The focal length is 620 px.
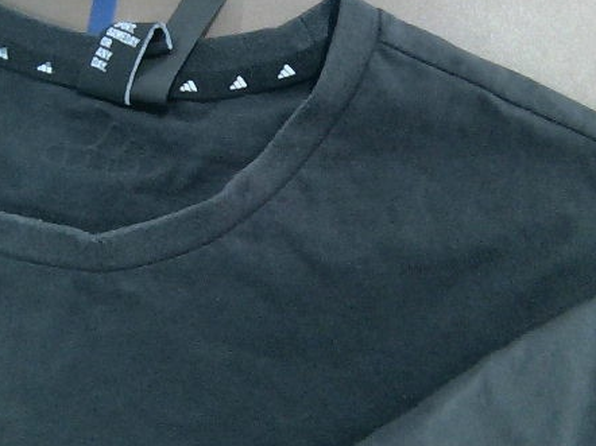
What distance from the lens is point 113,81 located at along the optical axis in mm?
233

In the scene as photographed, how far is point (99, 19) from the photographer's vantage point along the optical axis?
246 millimetres

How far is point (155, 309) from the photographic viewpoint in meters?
0.225

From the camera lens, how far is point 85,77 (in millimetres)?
236

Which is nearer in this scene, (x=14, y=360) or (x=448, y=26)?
(x=14, y=360)

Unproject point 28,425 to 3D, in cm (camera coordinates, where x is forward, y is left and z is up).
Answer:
(22.0, 9.7, -7.3)

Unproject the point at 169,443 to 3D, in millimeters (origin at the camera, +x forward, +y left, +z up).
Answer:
(219, 46, -78)

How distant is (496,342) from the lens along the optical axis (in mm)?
223

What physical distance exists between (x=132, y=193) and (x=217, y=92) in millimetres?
51

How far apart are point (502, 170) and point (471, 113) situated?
0.078 feet

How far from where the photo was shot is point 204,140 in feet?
0.772

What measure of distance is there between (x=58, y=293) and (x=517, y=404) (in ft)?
0.542

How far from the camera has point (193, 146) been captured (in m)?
0.235

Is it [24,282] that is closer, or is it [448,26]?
[24,282]

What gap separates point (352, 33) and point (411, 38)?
2.2cm

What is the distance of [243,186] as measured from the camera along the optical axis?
23.0 centimetres

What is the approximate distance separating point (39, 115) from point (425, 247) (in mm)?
156

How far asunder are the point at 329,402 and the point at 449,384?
41 mm

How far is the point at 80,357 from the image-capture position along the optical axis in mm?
223

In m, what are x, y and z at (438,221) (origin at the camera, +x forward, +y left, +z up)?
(0.231, -0.051, 0.001)
